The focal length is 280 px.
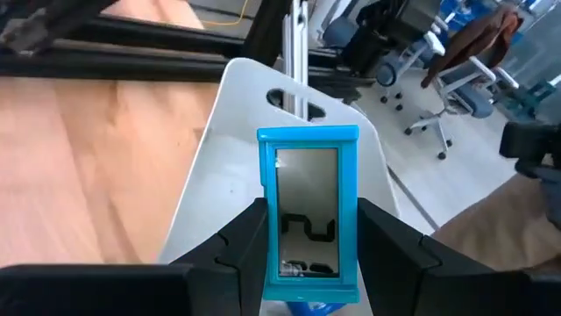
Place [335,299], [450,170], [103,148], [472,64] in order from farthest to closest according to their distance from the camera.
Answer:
1. [450,170]
2. [472,64]
3. [103,148]
4. [335,299]

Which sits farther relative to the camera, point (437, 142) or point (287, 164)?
point (437, 142)

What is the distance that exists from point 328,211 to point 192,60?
25.6 cm

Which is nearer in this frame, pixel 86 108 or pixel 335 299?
pixel 335 299

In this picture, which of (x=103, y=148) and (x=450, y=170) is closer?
(x=103, y=148)

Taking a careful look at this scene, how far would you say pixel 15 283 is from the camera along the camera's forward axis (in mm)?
36

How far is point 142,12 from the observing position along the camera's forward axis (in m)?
0.347

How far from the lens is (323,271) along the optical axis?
3.84 inches

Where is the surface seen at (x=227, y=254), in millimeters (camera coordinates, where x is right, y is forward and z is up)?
(-12, 63, -21)

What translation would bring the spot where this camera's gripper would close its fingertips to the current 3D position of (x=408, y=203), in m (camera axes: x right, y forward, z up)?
(0.816, 1.747, -0.259)

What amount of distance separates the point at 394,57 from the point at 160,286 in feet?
1.760

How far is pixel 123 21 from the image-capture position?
27.7 cm

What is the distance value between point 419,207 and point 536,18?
11.105 feet

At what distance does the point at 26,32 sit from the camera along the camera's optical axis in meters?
0.194

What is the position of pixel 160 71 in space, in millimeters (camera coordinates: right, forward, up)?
(-119, 274, 87)

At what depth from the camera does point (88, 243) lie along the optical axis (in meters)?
0.168

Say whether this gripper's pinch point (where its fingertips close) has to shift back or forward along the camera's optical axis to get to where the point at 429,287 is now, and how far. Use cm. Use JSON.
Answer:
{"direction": "back", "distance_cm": 5.3}

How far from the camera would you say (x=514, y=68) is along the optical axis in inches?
145.77

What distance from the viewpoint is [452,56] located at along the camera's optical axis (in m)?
2.191

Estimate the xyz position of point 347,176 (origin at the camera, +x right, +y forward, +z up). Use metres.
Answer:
(0.021, 0.093, -0.005)

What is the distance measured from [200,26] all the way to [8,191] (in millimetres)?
309

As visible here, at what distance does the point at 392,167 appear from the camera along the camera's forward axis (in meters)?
2.034

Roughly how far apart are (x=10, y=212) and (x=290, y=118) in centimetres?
20.1

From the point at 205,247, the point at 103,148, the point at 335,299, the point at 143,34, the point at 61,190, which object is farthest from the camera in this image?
the point at 143,34

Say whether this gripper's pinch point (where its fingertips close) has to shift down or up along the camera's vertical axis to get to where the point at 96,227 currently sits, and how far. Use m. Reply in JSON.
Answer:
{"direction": "down", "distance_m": 0.023}

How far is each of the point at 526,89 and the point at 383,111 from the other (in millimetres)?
2656

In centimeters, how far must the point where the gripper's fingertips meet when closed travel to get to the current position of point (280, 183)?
2.0
